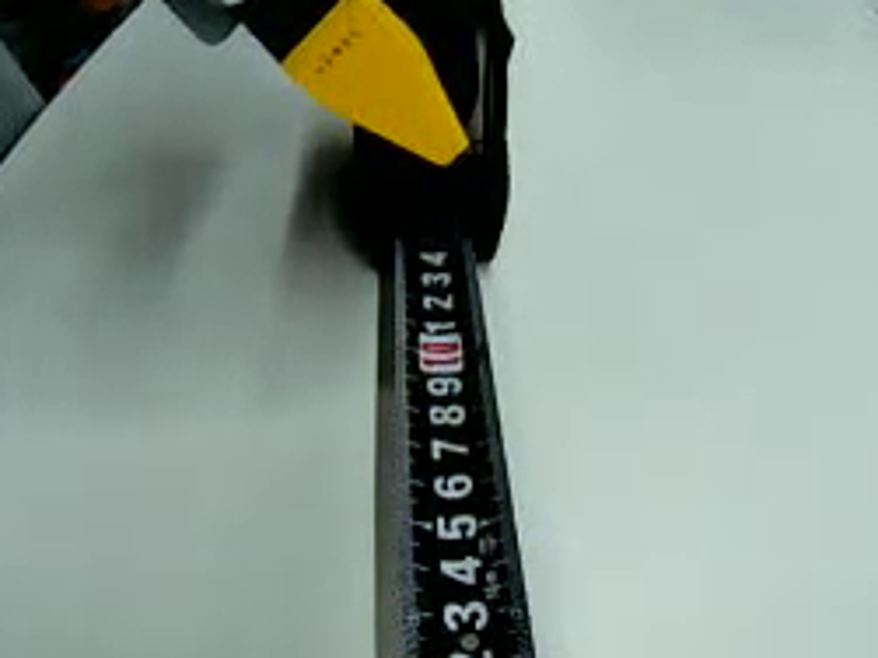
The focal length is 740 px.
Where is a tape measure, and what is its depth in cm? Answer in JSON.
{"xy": [449, 509], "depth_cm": 13.9}
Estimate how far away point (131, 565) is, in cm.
15.0
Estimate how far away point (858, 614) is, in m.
0.15
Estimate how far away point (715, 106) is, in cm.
32.2
